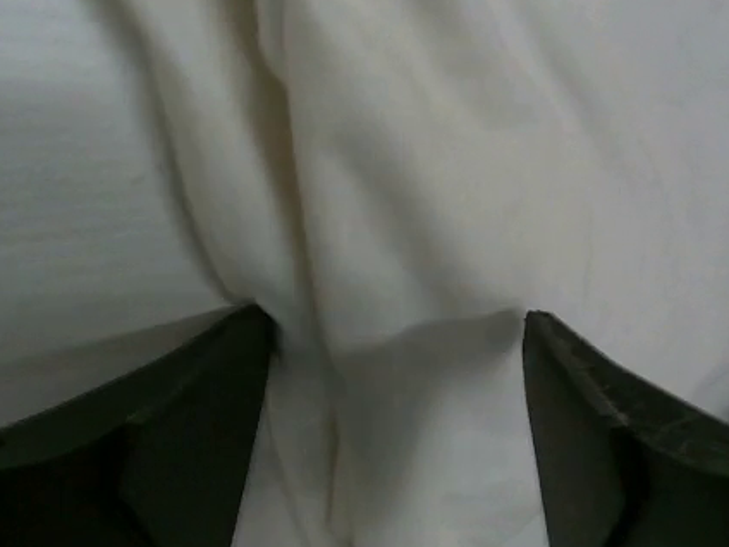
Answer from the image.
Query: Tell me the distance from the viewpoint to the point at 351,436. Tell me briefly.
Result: The depth of the point at 351,436 is 16.0 cm.
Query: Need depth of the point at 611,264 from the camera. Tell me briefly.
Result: The point at 611,264 appears at a camera distance of 20.5 cm.
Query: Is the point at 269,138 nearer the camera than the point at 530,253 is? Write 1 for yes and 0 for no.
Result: 1
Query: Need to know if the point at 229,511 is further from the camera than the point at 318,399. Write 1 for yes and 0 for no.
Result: 0
